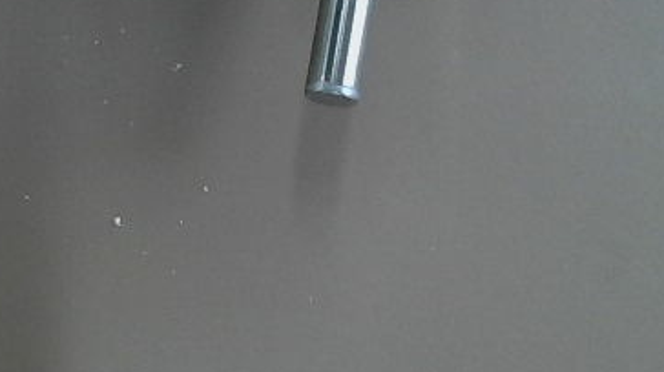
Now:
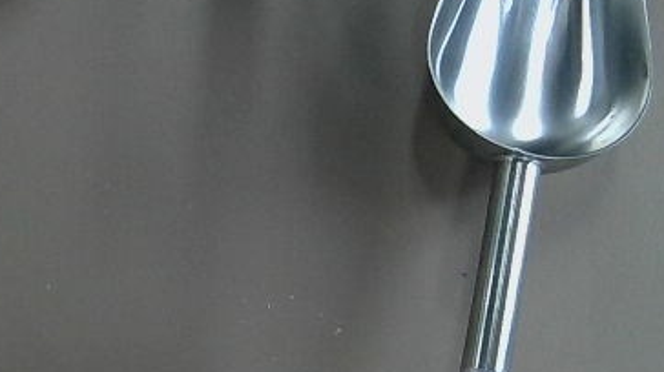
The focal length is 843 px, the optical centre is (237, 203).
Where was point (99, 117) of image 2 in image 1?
out of view
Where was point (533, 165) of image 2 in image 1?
out of view
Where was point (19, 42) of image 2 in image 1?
out of view
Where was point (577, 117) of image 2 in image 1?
out of view
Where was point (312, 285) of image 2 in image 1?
[146, 15]
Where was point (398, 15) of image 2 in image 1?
out of view
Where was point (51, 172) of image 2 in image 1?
out of view
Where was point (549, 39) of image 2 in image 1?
out of view
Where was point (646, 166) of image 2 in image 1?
out of view
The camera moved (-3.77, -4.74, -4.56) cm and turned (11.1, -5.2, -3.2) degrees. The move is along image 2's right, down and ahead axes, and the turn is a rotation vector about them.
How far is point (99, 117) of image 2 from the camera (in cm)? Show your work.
Match in image 1: out of view, so can't triangulate
Depth by eye ~ 40.2 cm
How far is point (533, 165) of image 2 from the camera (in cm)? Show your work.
Match in image 1: out of view, so can't triangulate
Depth by eye ~ 34.9 cm
